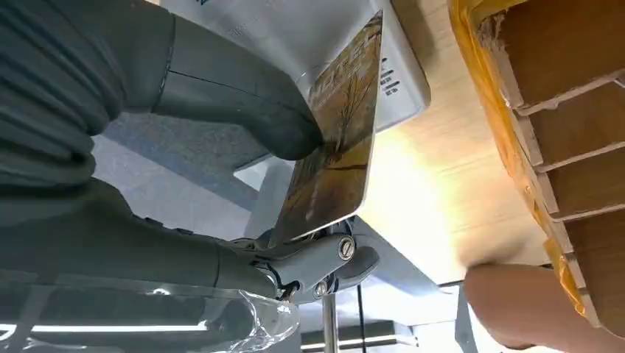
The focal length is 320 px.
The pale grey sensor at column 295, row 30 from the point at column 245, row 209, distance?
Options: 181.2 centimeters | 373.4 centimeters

181.2 centimeters

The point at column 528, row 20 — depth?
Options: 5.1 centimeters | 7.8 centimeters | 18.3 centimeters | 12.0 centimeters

12.0 centimeters

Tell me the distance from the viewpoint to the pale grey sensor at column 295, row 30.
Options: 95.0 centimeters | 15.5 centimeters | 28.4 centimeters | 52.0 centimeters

15.5 centimeters

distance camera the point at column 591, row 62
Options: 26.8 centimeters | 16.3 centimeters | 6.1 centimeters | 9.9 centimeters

9.9 centimeters

